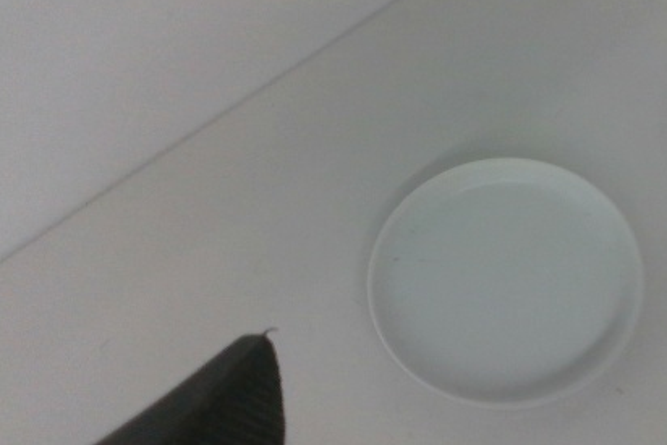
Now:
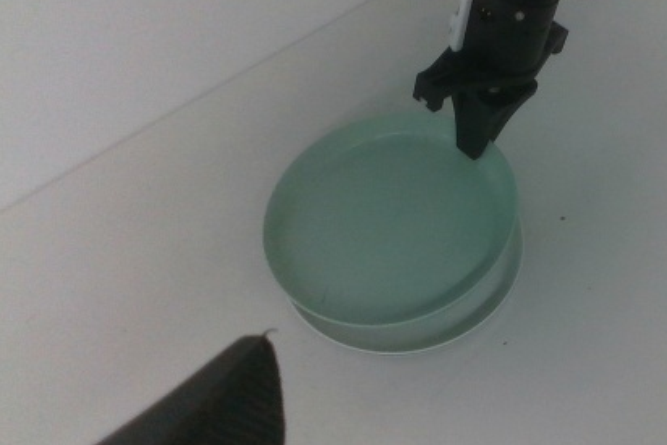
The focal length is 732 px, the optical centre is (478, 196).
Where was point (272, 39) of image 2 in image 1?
[345, 14]
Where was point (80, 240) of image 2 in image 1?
[147, 250]
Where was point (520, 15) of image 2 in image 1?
moved
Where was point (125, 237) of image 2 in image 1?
[195, 248]
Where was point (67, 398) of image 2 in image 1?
hidden
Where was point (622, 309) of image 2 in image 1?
out of view
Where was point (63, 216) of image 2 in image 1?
[128, 221]
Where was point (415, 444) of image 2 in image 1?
out of view
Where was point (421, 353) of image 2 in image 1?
[525, 401]
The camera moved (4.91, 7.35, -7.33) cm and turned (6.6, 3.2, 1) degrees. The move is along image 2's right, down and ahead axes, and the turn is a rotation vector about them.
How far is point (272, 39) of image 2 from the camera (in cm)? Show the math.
In image 1: (345, 14)
Lens distortion: small
Without the rotation = (345, 14) rotated by (-6.6, -3.2, -1) degrees = (303, 102)
Shift in y = 102 - 39 = 63 px
Pixels from centre = 102 - 196 = -94 px
Depth = (focal length * move down - pixels from centre * move ahead) / shift = (732 * 7.35 - (-94) * (-7.33)) / 63 = (5380.2 - 689.02) / 63 = 4691.18 / 63 = 74.5 cm
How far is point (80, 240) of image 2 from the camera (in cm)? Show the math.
In image 1: (147, 250)
Lens distortion: small
Without the rotation = (147, 250) rotated by (-6.6, -3.2, -1) degrees = (92, 345)
Shift in y = 345 - 240 = 105 px
Pixels from centre = 345 - 196 = 149 px
Depth = (focal length * move down - pixels from centre * move ahead) / shift = (732 * 7.35 - 149 * (-7.33)) / 105 = (5380.2 - (-1092.17)) / 105 = 6472.37 / 105 = 61.6 cm
